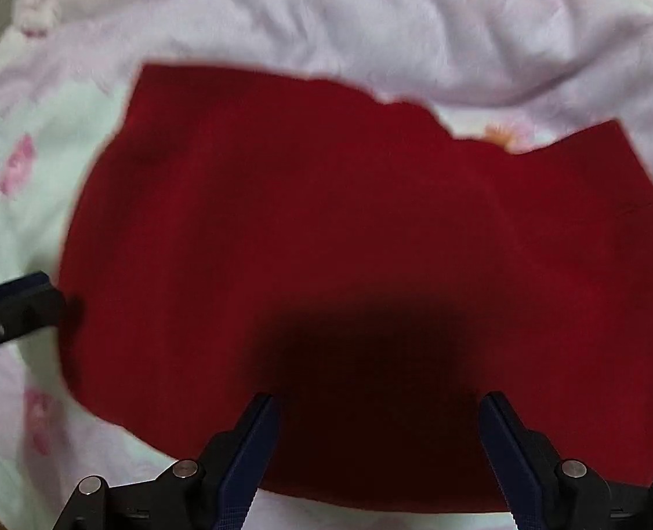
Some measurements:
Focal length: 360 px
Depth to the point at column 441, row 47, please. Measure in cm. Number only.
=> 18.2
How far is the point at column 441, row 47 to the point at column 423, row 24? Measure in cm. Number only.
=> 1.9
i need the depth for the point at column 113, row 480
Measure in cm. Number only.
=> 20.7
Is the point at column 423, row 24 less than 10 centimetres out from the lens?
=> no
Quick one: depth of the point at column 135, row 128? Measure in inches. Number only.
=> 7.2
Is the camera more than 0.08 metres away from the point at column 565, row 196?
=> yes
